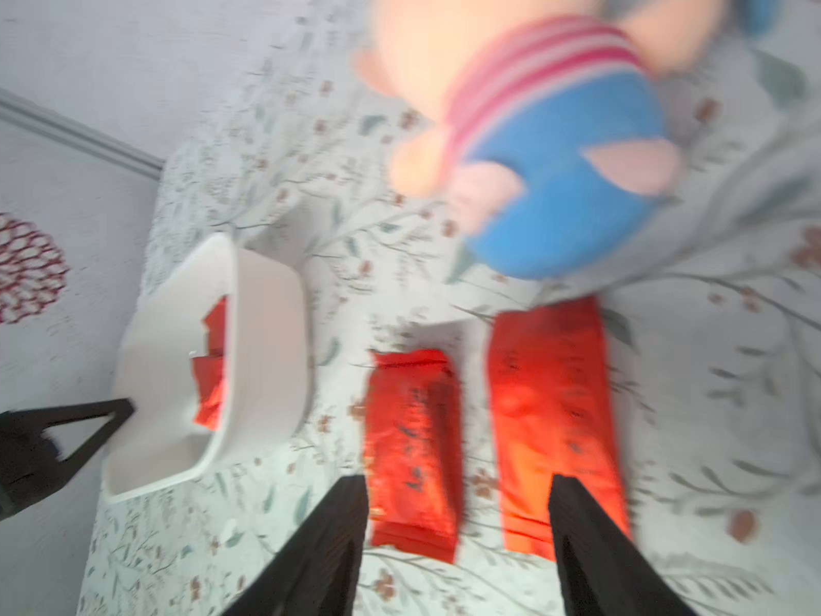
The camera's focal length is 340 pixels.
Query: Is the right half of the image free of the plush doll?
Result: No.
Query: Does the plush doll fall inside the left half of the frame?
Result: No.
